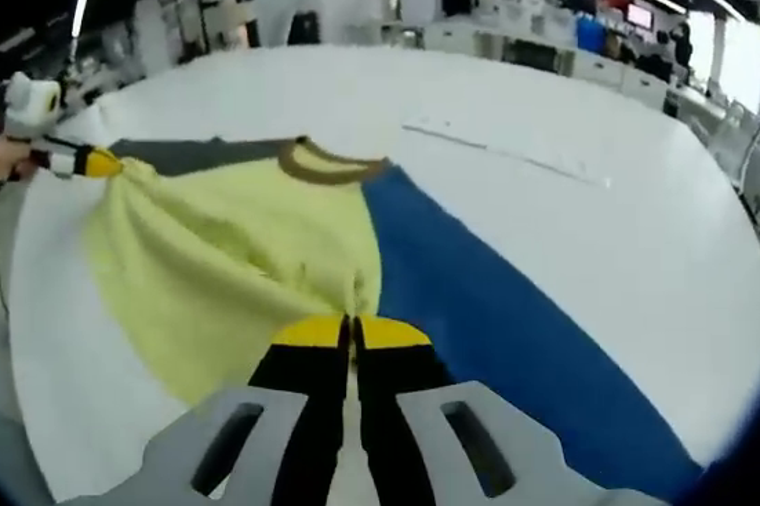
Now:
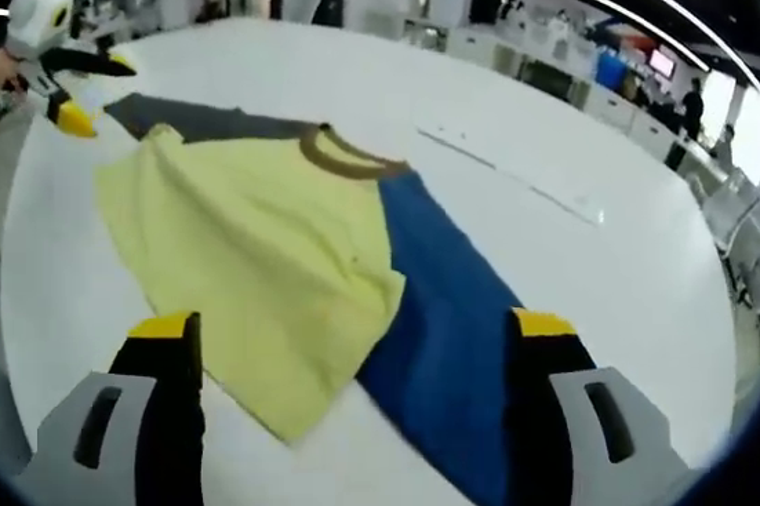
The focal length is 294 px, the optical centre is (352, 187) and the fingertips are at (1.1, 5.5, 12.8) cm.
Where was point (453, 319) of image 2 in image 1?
[450, 311]
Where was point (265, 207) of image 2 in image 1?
[247, 228]
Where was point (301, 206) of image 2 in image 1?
[281, 222]
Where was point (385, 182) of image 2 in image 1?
[368, 183]
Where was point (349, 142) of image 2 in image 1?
[327, 150]
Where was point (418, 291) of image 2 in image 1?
[411, 287]
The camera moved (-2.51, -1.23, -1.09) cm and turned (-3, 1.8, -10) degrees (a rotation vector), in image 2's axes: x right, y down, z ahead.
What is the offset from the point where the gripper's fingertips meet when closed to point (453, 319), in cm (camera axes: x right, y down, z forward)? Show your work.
Match in image 1: (450, 311)
Lens distortion: too large to triangulate
Depth ≈ 18.0 cm
Right of the camera ≈ 7.0 cm
Down from the camera ≈ 9.1 cm
From the fingertips = (right, down, depth) − fingertips = (7.0, 9.1, 18.0) − (1.1, 5.5, 12.8) = (5.9, 3.6, 5.2) cm
Between the fingers? no
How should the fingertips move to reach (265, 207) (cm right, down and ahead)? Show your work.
Match in image 1: (247, 228)
Lens distortion: too large to triangulate
Depth ≈ 25.4 cm
Right of the camera ≈ -7.7 cm
Down from the camera ≈ 1.8 cm
From the fingertips = (right, down, depth) − fingertips = (-7.7, 1.8, 25.4) − (1.1, 5.5, 12.8) = (-8.8, -3.7, 12.6) cm
Between the fingers? no
